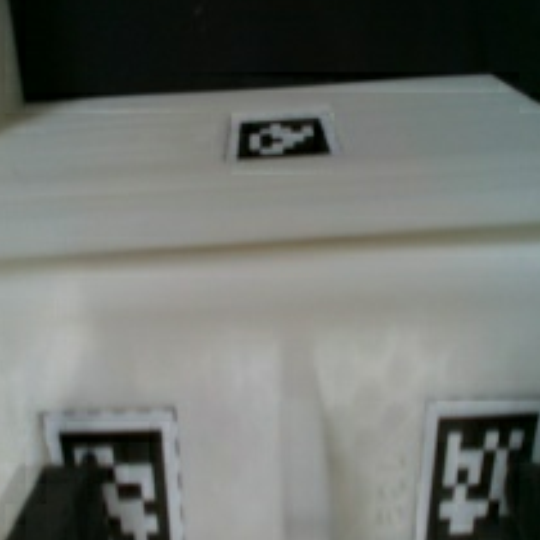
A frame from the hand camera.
**How far into the scene is the point at x=284, y=353, counting from the camera?
(A) 7.4 cm (B) 57.8 cm (C) 29.2 cm (D) 14.7 cm**
A

**How far is the point at x=456, y=515 from where the picture was taken?
(A) 5.5 cm (B) 3.6 cm (C) 8.5 cm**
C

**How much further from the camera does the point at x=232, y=29 appear to be than the point at x=232, y=132? (Unit: centimetres)**
2.8 cm.

